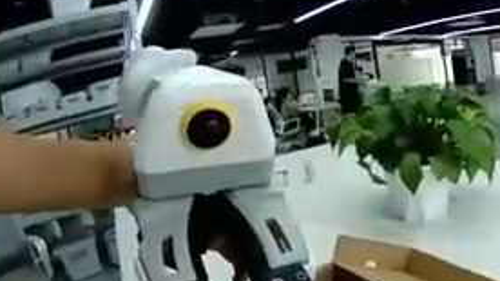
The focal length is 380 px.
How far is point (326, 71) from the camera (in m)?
6.018
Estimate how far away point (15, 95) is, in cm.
306.0
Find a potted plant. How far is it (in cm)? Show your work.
Position in the image: (428, 136)
Endpoints: (375, 91), (461, 182)
Apparent size = √((461 − 375)² + (182 − 91)²) = 125 px
Actual size ≈ 25.9 cm
Distance from the camera = focal length × actual size / apparent size = 380 × 25.9 / 125 = 78.7 cm
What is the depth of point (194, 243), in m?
0.195
